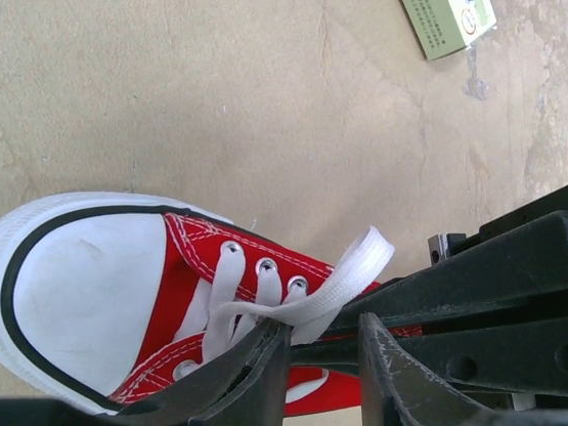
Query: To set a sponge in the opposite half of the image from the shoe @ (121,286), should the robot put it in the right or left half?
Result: right
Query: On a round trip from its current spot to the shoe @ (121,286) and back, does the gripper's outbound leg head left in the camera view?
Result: yes
